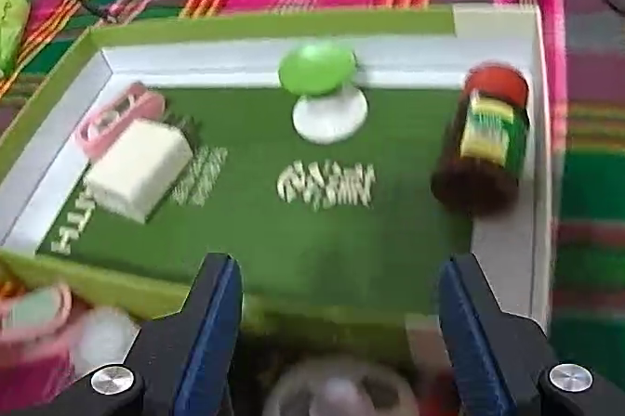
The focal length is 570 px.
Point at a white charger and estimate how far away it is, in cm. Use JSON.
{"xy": [139, 173], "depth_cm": 22.9}
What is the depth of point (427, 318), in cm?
14.6
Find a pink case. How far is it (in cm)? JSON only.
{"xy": [28, 321], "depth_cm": 18.3}
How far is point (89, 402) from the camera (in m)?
0.070
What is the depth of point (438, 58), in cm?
25.9
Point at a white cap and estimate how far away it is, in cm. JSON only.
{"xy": [107, 335], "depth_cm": 17.9}
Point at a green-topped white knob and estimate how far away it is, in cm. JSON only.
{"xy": [321, 84], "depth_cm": 23.1}
